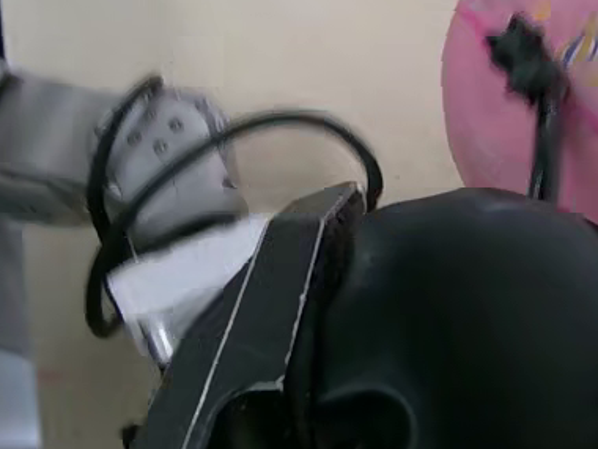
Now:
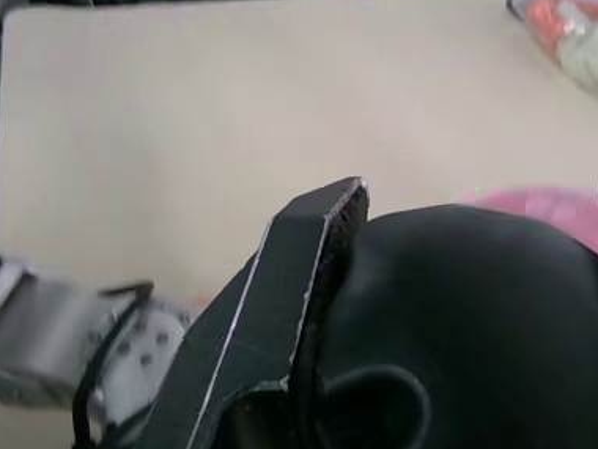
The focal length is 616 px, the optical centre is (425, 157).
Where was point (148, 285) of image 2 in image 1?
[157, 80]
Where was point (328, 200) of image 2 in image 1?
on the gripper
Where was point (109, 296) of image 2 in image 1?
[114, 96]
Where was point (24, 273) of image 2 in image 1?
[5, 74]
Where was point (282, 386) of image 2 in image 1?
on the gripper
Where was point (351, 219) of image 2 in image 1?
on the gripper
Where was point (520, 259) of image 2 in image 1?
on the gripper
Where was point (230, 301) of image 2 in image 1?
on the gripper
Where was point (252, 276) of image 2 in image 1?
on the gripper
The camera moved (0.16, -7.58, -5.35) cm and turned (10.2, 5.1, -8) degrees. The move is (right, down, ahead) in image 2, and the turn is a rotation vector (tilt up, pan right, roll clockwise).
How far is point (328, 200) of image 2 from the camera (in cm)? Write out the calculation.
In image 1: it moves with the camera, so can't triangulate
Estimated depth ≈ 8.6 cm
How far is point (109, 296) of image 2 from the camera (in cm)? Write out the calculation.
In image 1: (114, 96)
Lens distortion: small
Without the rotation = (114, 96) rotated by (-10.2, -5.1, 8) degrees = (49, 157)
Parallax in y = 157 - 296 = -139 px
Pixels from centre = 157 - 157 = 0 px
Depth = (focal length · move down - pixels from centre · move ahead) / parallax = (616 · (-7.58) - 0 · (-5.35)) / (-139) = (-4669.28 - 0) / (-139) = -4669.28 / (-139) = 33.6 cm
